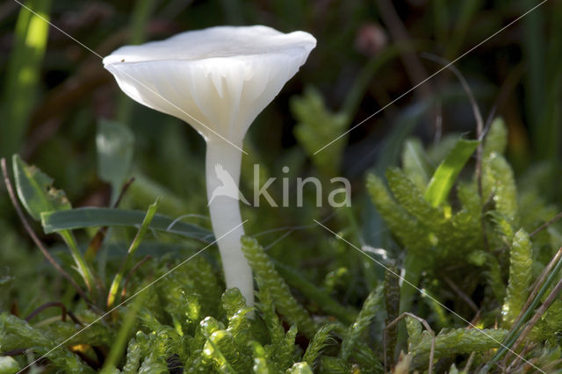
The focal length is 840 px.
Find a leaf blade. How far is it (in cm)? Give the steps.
Pixel: (449, 171)
Edges: (429, 203), (469, 140)
Size in pixels = sqrt((469 - 429)^2 + (203 - 140)^2) = 75 px
Real size ≈ 1.2 cm
Distance from the camera = focal length * real size / size in pixels = 840 * 1.2 / 75 = 13.4 cm
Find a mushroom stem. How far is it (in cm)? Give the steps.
Pixel: (228, 213)
Edges: (216, 140), (248, 305)
Size in pixels = sqrt((248 - 216)^2 + (305 - 140)^2) = 168 px
Real size ≈ 2.5 cm
Distance from the camera = focal length * real size / size in pixels = 840 * 2.5 / 168 = 12.5 cm
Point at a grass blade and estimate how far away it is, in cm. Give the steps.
Pixel: (118, 220)
Edges: (41, 215), (212, 233)
Size in pixels = sqrt((212 - 41)^2 + (233 - 215)^2) = 172 px
Real size ≈ 2.6 cm
Distance from the camera = focal length * real size / size in pixels = 840 * 2.6 / 172 = 12.7 cm
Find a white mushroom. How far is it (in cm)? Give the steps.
Pixel: (214, 104)
Edges: (204, 31), (248, 302)
Size in pixels = sqrt((248 - 204)^2 + (302 - 31)^2) = 275 px
Real size ≈ 3.8 cm
Distance from the camera = focal length * real size / size in pixels = 840 * 3.8 / 275 = 11.6 cm
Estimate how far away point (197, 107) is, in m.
0.12
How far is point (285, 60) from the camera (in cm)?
11.1
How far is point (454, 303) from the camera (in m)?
0.14
